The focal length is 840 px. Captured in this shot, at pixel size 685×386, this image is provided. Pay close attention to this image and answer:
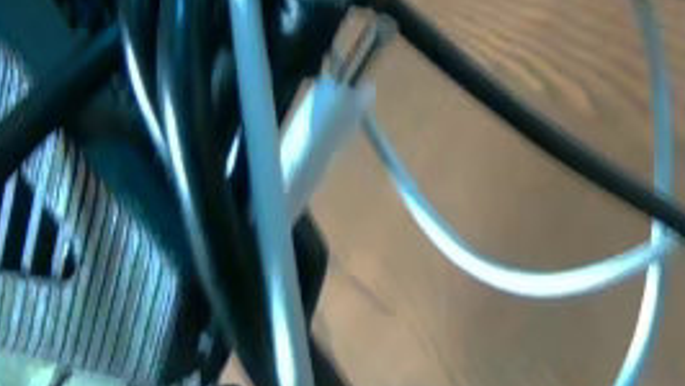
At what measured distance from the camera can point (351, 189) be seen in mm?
712

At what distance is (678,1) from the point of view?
44.9cm

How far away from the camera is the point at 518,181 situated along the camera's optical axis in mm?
516

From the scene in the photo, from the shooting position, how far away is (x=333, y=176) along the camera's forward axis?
75.1 centimetres

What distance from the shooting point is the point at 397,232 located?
2.039 ft

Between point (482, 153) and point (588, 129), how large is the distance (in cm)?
10.0

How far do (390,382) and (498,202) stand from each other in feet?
0.451

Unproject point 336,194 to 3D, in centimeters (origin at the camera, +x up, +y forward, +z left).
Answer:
(-0.1, 73.1, 0.2)

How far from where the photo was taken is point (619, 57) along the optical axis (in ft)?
1.566

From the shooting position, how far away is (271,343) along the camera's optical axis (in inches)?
3.83

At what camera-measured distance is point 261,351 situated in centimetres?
9.7

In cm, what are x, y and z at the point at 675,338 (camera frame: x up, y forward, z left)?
(-6.8, 36.5, -15.3)

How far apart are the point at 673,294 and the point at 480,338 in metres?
0.140

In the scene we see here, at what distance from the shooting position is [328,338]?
0.646m

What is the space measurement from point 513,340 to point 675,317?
112mm

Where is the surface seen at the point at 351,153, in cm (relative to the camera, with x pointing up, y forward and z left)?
(3.5, 74.1, -1.1)
